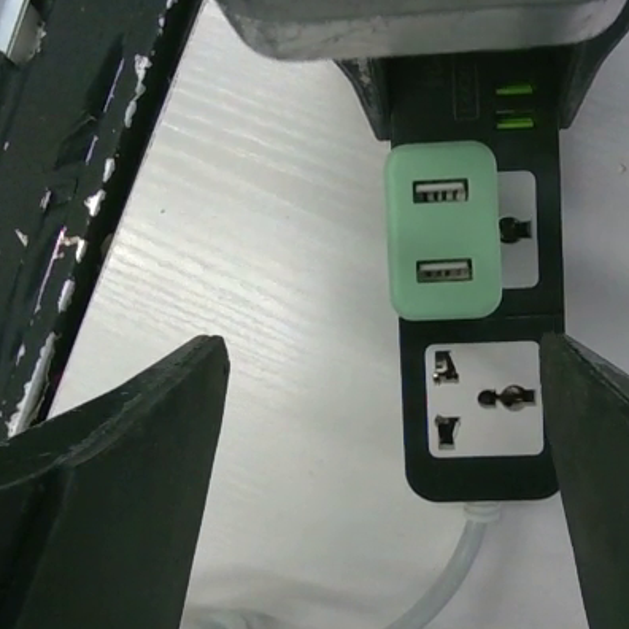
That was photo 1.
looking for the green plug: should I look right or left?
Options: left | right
right

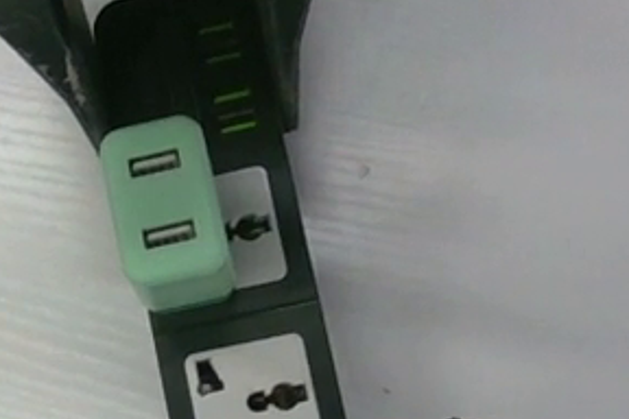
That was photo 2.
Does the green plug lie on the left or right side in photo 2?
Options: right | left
left

